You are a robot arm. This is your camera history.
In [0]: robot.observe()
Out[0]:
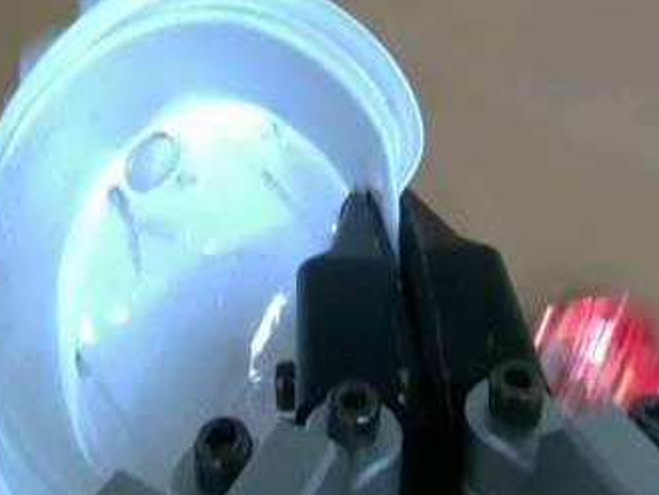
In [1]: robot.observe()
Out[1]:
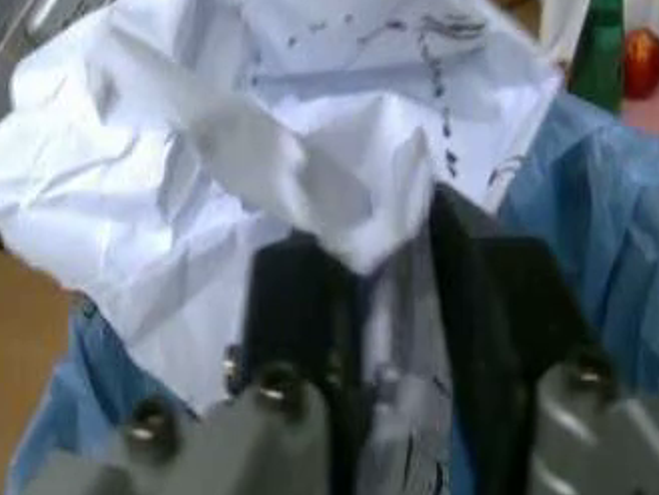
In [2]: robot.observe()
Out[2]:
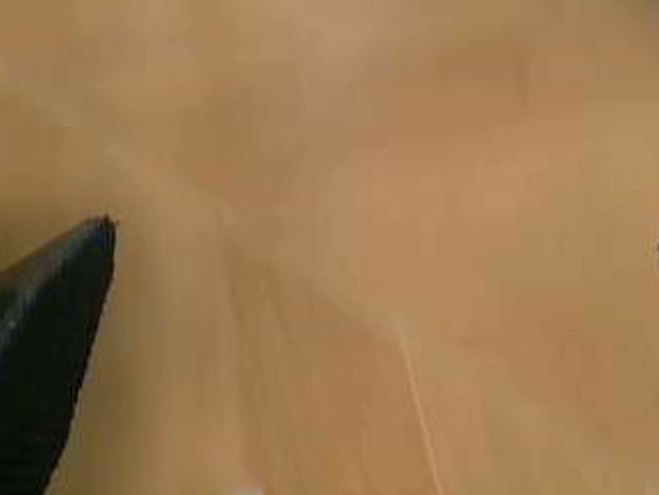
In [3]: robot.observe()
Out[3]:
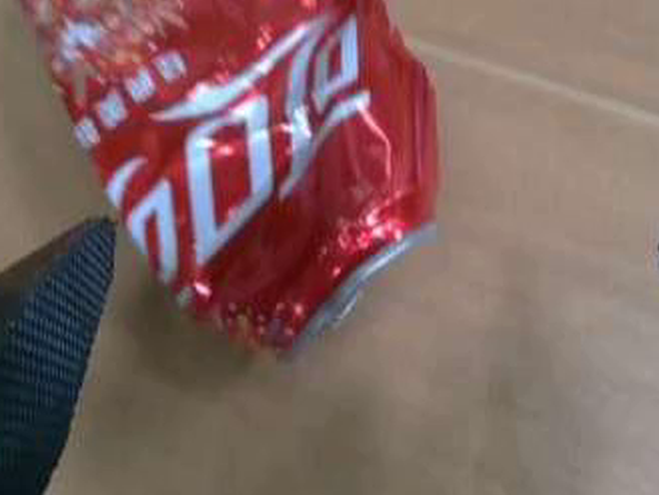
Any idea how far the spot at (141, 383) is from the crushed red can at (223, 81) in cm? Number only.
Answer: 6.8
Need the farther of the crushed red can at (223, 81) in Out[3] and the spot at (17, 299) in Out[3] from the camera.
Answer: crushed red can at (223, 81) in Out[3]
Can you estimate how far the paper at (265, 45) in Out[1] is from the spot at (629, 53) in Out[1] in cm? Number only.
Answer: 89.1
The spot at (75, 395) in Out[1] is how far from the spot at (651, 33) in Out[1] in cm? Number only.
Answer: 90.1
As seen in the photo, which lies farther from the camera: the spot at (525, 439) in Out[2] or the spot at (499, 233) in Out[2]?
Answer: spot at (499, 233) in Out[2]
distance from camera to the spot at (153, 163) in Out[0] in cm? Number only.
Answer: 14.9
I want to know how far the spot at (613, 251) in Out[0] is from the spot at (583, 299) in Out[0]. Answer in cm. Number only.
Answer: 3.9
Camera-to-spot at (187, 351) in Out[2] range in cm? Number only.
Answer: 52.6
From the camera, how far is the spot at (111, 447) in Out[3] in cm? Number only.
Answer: 17.8
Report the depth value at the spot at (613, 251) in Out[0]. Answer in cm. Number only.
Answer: 30.3
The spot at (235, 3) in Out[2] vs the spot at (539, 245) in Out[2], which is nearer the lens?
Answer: spot at (539, 245) in Out[2]
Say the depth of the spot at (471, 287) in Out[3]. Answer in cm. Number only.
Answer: 18.0
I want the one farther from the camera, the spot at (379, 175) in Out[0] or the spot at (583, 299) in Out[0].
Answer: spot at (583, 299) in Out[0]
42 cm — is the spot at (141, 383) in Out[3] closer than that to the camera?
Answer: yep
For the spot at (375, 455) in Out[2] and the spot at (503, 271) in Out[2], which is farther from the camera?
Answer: spot at (503, 271) in Out[2]
